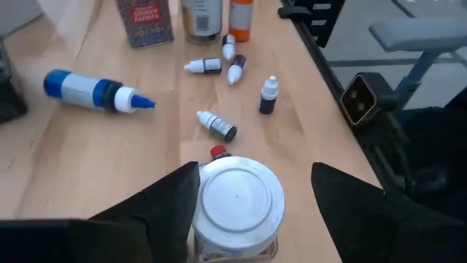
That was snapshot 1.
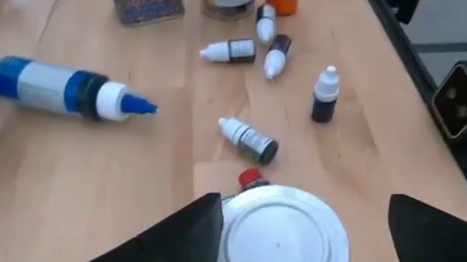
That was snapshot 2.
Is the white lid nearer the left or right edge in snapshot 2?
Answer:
left
